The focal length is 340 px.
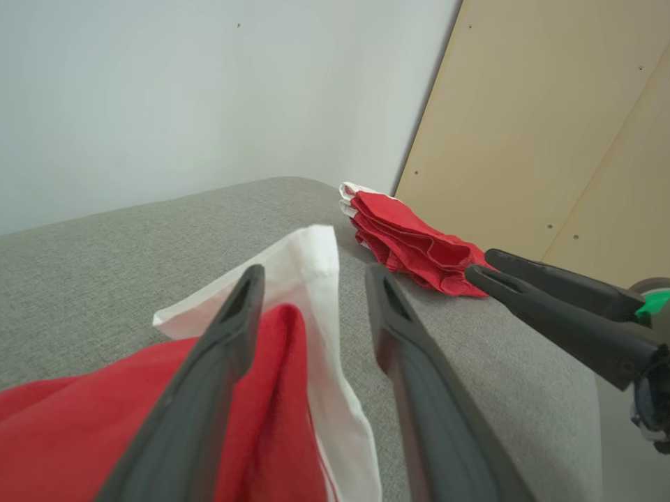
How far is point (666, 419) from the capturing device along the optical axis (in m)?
0.111

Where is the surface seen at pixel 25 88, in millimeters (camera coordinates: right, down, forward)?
(-342, -183, 339)

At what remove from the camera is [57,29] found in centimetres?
34.4

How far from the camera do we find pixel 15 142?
34.9 centimetres

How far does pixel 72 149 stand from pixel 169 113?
15.0 centimetres

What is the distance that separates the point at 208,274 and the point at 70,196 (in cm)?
29.5

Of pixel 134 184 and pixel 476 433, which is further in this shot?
pixel 134 184

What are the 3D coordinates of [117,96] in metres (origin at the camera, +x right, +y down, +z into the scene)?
(-0.290, -0.207, 0.427)

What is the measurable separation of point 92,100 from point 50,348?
367 mm

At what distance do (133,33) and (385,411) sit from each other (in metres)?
0.523

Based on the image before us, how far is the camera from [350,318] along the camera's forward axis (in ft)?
0.922

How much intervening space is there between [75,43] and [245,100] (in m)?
0.285

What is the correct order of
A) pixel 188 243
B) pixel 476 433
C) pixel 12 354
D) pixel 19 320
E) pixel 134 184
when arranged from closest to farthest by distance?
pixel 476 433
pixel 12 354
pixel 19 320
pixel 188 243
pixel 134 184

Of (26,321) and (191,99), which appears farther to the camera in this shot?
(191,99)

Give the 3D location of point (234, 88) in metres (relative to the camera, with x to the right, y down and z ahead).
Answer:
(-0.177, -0.283, 0.582)

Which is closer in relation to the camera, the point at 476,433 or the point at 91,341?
the point at 476,433

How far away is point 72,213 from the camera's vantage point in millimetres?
431

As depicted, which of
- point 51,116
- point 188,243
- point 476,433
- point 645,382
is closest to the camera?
point 476,433

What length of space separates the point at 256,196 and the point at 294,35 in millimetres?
356

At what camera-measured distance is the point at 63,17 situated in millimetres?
342

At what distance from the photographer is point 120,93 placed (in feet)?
1.407

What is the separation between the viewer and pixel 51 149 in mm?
382

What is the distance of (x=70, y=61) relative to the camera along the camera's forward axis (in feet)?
1.200
